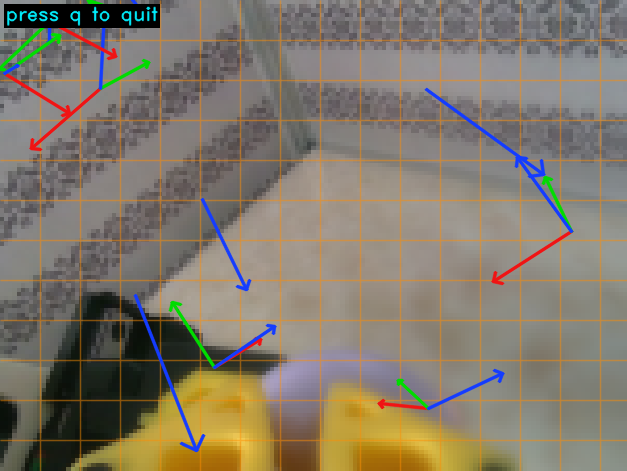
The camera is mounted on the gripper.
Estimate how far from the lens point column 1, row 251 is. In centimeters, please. 62 cm.
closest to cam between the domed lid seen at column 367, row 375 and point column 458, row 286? The domed lid seen at column 367, row 375.
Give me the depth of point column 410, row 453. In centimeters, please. 7 cm.
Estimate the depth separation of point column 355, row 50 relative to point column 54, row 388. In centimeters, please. 58 cm.
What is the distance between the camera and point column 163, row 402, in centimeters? 12 cm.
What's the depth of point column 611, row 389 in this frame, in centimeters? 44 cm.
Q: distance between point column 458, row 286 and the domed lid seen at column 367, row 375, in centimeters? 49 cm.
